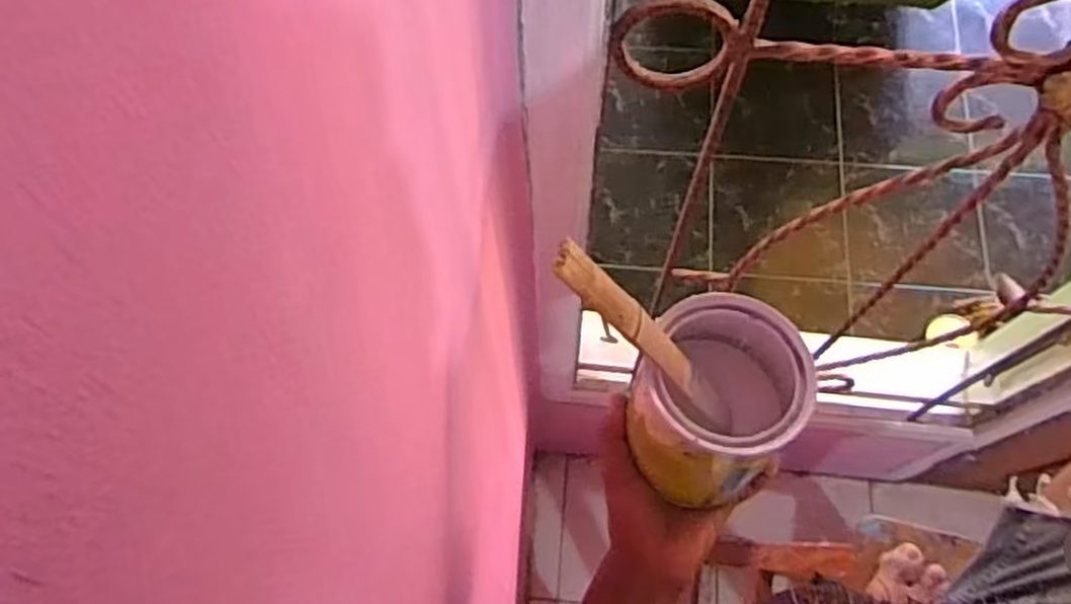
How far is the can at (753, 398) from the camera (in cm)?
53.9
